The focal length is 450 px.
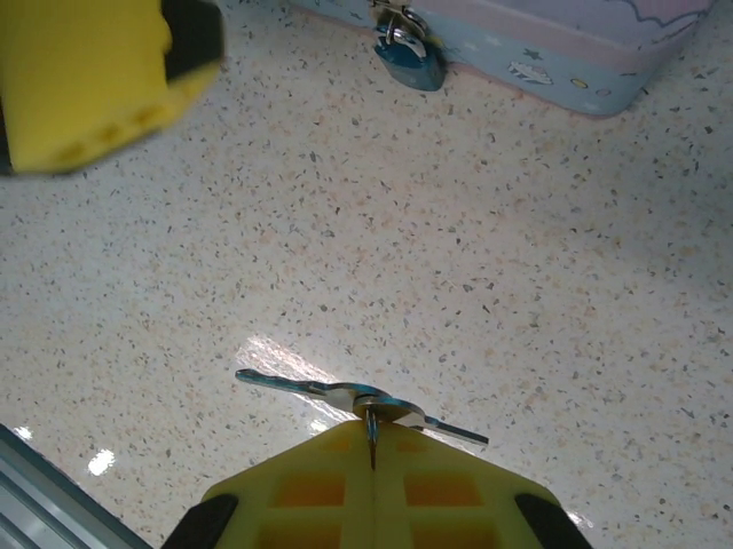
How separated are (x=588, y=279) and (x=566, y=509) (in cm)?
9.9

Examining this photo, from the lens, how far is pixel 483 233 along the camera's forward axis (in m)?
0.195

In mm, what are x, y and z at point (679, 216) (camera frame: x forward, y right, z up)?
(169, 119, 24)

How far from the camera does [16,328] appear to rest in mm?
302

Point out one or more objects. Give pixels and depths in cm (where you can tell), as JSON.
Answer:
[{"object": "key", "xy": [364, 400]}, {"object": "padlock", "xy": [409, 57], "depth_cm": 17.2}, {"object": "pale blue tin", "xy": [550, 40], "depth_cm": 12.1}]

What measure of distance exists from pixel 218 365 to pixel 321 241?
9.2cm

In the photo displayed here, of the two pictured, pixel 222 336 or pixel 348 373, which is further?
pixel 222 336

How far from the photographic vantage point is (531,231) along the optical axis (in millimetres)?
188

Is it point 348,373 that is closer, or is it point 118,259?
point 348,373

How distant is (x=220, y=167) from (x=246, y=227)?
0.036 metres

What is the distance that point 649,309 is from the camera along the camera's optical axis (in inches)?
6.88

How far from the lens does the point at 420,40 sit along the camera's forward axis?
0.163 m

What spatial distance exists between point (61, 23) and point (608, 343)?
0.674 ft

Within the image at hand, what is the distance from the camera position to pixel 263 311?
235mm

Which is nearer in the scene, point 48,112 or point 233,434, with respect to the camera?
point 48,112

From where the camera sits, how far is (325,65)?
0.704ft

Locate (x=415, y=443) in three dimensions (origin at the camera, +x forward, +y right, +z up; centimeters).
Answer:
(8.0, 0.8, -2.9)

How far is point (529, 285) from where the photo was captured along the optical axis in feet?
0.622
